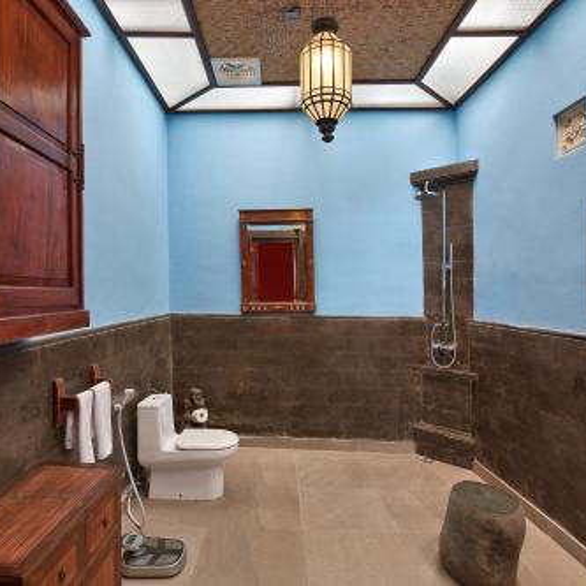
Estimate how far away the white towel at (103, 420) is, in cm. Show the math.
Edge pixels: (100, 381), (105, 459)
Physical span ~ 35.6 cm
Apparent span = sqrt((105 - 100)**2 + (459 - 381)**2) = 78 px
Focal length ~ 410 px
Depth = focal length * physical span / apparent span = 410 * 35.6 / 78 = 187.1 cm
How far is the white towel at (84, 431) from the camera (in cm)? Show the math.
Edge pixels: (84, 391), (86, 464)
Physical span ~ 31.3 cm
Apparent span = sqrt((86 - 84)**2 + (464 - 391)**2) = 73 px
Depth = focal length * physical span / apparent span = 410 * 31.3 / 73 = 175.8 cm
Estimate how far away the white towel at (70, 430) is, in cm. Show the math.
Edge pixels: (71, 411), (69, 450)
Physical span ~ 17.1 cm
Apparent span = sqrt((71 - 69)**2 + (450 - 411)**2) = 39 px
Depth = focal length * physical span / apparent span = 410 * 17.1 / 39 = 179.8 cm
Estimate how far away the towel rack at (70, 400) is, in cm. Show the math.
Edge pixels: (101, 368), (52, 417)
Physical span ~ 29.9 cm
Apparent span = sqrt((101 - 52)**2 + (417 - 368)**2) = 69 px
Depth = focal length * physical span / apparent span = 410 * 29.9 / 69 = 177.7 cm
